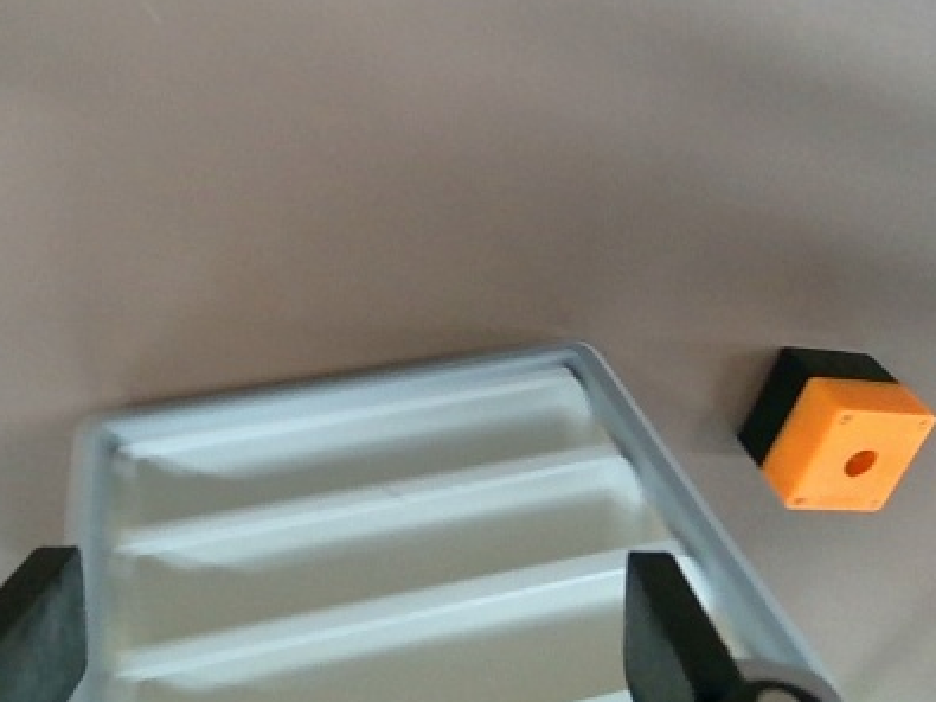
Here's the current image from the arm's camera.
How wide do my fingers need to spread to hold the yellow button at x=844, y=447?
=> Roughly 7.7 cm.
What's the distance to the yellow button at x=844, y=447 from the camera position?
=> It's 53.8 cm away.
